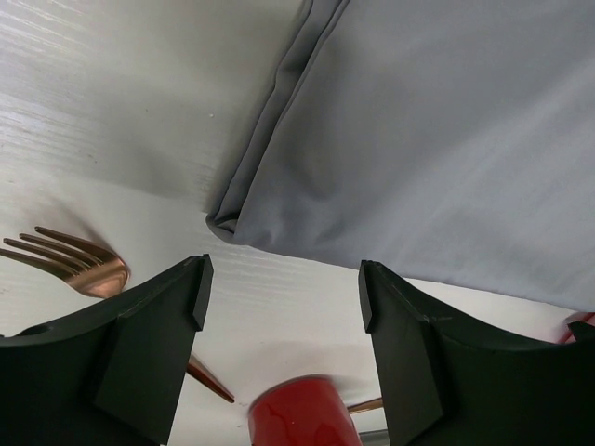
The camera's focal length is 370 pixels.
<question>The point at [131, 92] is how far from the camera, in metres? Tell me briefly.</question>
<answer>In camera coordinates, the point at [131, 92] has a depth of 0.127 metres.</answer>
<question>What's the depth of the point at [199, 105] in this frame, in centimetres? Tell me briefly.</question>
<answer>The distance from the camera to the point at [199, 105] is 13.7 centimetres.</answer>
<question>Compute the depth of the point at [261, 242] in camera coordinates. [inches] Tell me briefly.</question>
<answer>The range from the camera to the point at [261, 242] is 7.0 inches.</answer>
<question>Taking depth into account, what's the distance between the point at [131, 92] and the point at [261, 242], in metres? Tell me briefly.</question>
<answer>The distance from the point at [131, 92] to the point at [261, 242] is 0.085 metres.</answer>
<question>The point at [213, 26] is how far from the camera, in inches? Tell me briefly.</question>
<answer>Looking through the camera, the point at [213, 26] is about 4.8 inches away.</answer>
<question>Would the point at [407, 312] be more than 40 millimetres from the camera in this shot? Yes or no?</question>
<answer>yes</answer>
